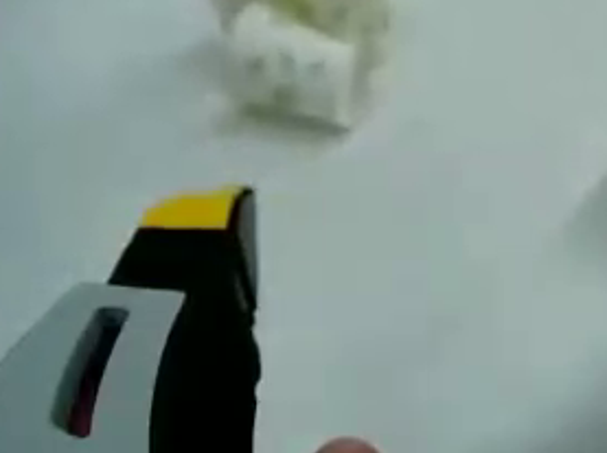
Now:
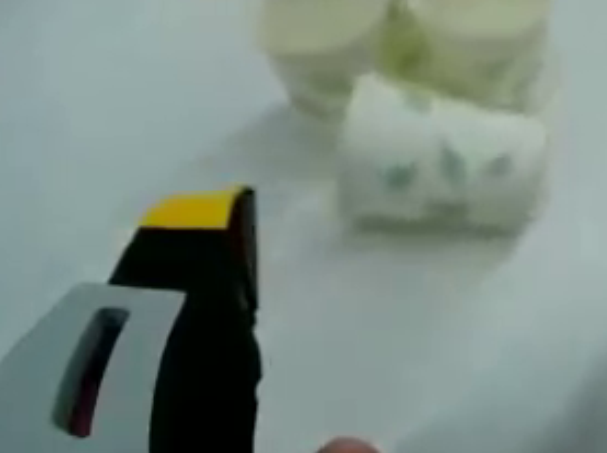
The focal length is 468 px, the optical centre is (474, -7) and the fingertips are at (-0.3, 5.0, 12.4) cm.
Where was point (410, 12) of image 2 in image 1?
out of view
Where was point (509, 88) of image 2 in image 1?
[354, 32]
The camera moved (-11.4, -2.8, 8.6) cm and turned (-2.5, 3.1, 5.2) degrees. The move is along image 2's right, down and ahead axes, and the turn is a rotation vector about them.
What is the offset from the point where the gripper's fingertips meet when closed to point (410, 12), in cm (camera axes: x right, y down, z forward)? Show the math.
Same point in image 1: out of view, so can't triangulate
Depth ≈ 22.4 cm
Right of the camera = (x - centre x) · depth / focal length = (410 - 474) · 22.4 / 468 = -3.1 cm
Down from the camera = (y - centre y) · depth / focal length = (12 - (-7)) · 22.4 / 468 = 0.9 cm
From the fingertips = (right, down, depth) - fingertips = (-3.1, 0.9, 22.4) - (-0.3, 5.0, 12.4) = (-2.8, -4.1, 10.0) cm
If I closed now, would that point be between the fingertips? no
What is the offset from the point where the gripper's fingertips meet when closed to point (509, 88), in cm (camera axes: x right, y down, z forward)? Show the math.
Same point in image 1: (354, 32)
Lens distortion: small
Corrected for the turn = (354, 32) rotated by (2.5, -3.1, -5.2) degrees = (330, 24)
Shift in x = 330 - 509 = -179 px
Pixels from centre = 330 - 474 = -144 px
Depth = (focal length · move right - pixels from centre · move ahead) / shift = (468 · (-11.4) - (-144) · 8.6) / (-179) = (-5335.2 - (-1238.4)) / (-179) = -4096.8 / (-179) = 22.9 cm
Right of the camera = (x - centre x) · depth / focal length = (509 - 474) · 22.9 / 468 = 1.7 cm
Down from the camera = (y - centre y) · depth / focal length = (88 - (-7)) · 22.9 / 468 = 4.6 cm
From the fingertips = (right, down, depth) - fingertips = (1.7, 4.6, 22.9) - (-0.3, 5.0, 12.4) = (2.0, -0.4, 10.5) cm
If I closed now, would that point be between the fingertips? no
